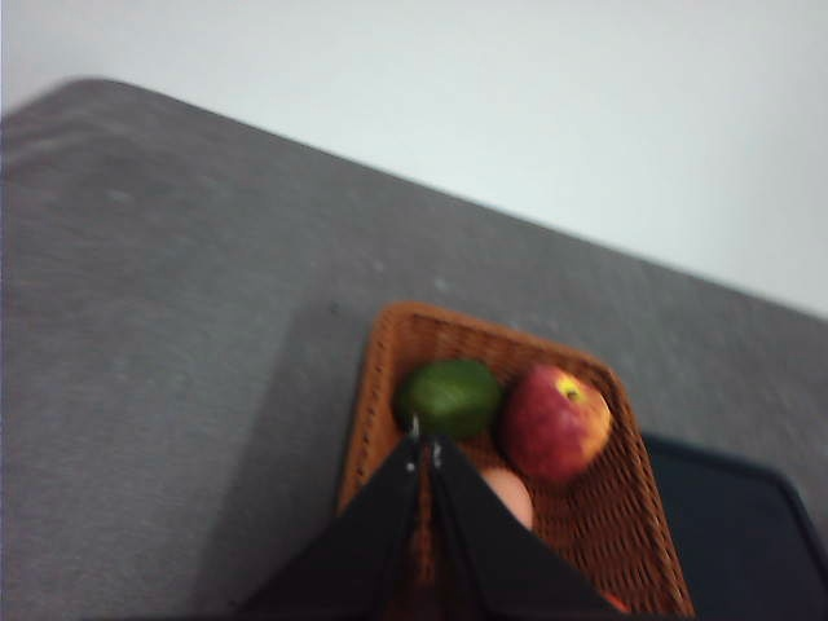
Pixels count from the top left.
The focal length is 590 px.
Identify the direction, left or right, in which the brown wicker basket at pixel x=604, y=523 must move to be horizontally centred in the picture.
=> left
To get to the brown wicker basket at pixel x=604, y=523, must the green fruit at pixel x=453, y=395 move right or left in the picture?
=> right
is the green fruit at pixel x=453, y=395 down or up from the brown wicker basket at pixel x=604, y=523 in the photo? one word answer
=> up
